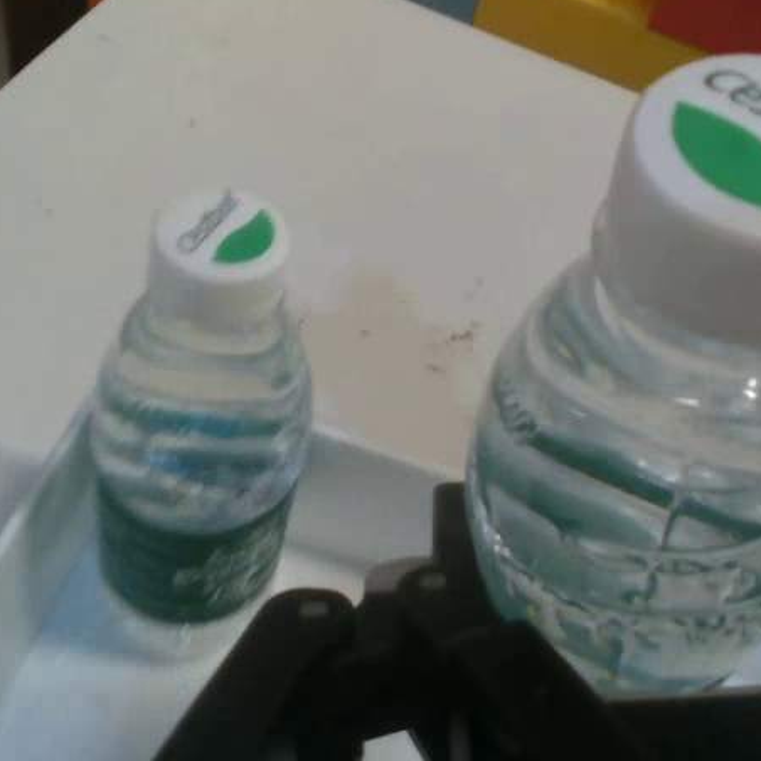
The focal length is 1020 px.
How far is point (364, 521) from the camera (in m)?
0.374
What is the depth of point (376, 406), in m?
0.452
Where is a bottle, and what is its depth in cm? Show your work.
Location: (201, 416)
Opposite edges: (91, 423), (310, 423)
Size in pixels = 310 − 91 = 219 px
Physical size ≈ 5.8 cm
Distance = focal length × physical size ÷ size in pixels = 1020 × 5.8 ÷ 219 = 27.0 cm
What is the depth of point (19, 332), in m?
0.430
